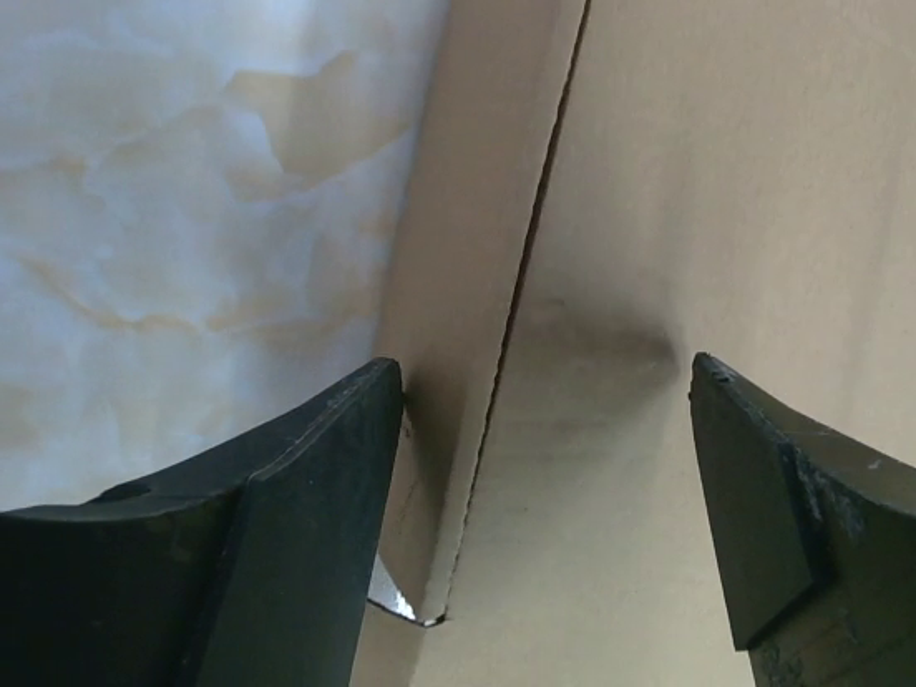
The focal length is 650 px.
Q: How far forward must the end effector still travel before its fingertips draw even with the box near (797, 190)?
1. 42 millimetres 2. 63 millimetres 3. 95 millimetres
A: 1.
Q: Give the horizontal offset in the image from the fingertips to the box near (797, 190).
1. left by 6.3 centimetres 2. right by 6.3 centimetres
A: 2.
